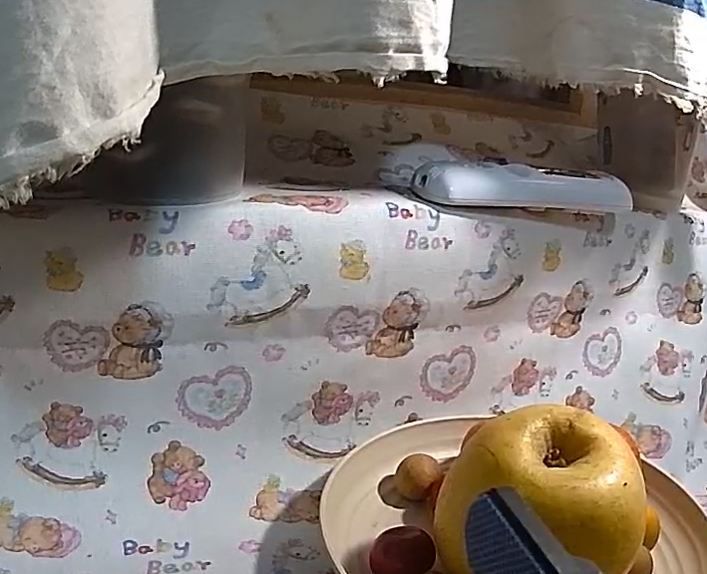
What's the camera's distance to pixel (701, 84)? 296 mm.
Tell me which of pixel (223, 119) and pixel (4, 564) is more distant from the lens. Pixel (223, 119).
the depth at pixel (334, 422)? 314 mm.
Which is further off, pixel (685, 14) or pixel (440, 529)? Pixel (685, 14).
